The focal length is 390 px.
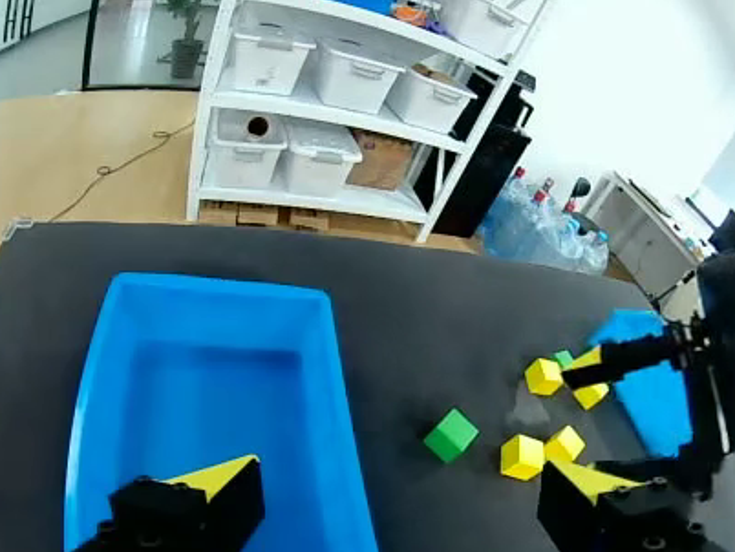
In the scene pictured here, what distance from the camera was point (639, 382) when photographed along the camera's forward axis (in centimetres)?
41.2

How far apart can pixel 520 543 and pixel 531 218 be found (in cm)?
171.9

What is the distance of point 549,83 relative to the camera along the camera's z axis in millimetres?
1844

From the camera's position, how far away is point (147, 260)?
348 mm

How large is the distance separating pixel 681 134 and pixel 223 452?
3.384 m

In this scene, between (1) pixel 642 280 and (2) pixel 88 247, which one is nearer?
(2) pixel 88 247

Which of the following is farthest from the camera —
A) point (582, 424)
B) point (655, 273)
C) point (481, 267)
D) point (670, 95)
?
point (655, 273)

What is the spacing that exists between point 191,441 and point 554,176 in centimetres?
257.9

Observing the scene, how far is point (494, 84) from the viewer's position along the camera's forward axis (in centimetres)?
151.2

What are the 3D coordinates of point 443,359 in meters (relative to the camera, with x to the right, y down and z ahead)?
(0.078, 0.085, 0.386)

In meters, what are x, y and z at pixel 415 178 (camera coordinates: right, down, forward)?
(0.248, -0.521, 1.986)

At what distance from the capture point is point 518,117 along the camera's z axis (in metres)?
1.724

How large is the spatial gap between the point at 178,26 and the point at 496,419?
2.918 meters

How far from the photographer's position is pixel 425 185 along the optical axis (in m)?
1.935

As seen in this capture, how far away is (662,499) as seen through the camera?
51mm

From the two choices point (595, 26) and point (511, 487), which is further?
point (595, 26)

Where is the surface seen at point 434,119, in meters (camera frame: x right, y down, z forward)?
(0.263, -0.655, 1.493)

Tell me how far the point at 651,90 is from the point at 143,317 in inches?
116.54

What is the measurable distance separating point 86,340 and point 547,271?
0.672 metres

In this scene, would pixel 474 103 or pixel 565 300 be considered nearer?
pixel 565 300

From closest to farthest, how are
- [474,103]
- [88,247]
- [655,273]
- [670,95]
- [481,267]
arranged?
[88,247] < [481,267] < [474,103] < [670,95] < [655,273]

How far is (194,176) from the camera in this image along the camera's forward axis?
1370 millimetres

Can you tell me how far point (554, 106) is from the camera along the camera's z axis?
1951 millimetres
